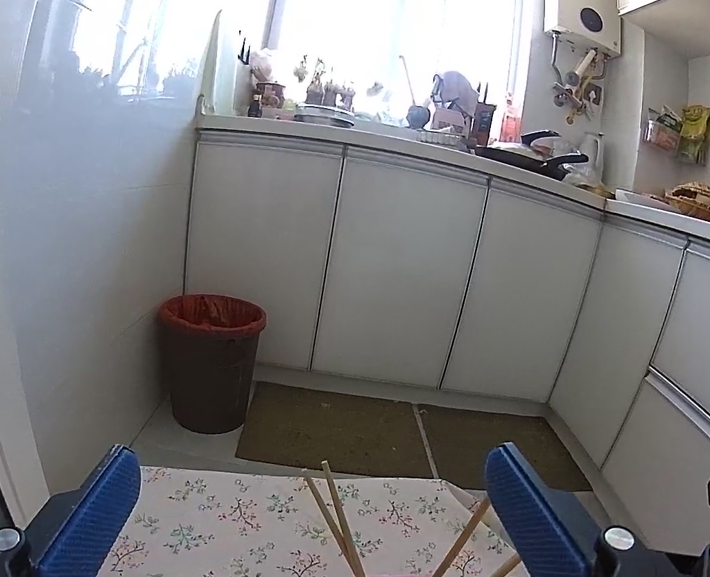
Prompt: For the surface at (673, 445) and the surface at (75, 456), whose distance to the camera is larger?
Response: The surface at (673, 445)

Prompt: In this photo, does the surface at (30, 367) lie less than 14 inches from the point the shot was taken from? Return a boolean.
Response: False

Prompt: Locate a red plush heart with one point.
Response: I can't find the red plush heart in this picture.

